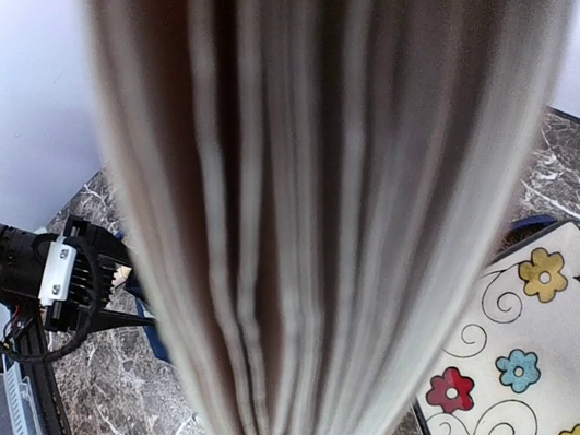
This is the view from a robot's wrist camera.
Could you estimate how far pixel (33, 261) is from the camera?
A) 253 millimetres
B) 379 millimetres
A
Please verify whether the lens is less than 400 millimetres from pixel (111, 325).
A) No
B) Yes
B
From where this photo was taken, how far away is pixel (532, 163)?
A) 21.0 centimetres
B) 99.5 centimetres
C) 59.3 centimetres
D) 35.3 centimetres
D
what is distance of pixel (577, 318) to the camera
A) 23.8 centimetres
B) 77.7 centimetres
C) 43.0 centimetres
A
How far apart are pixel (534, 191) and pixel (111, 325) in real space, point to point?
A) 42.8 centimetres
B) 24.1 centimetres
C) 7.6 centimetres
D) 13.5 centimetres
A
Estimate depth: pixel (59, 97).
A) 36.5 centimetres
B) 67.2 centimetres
B
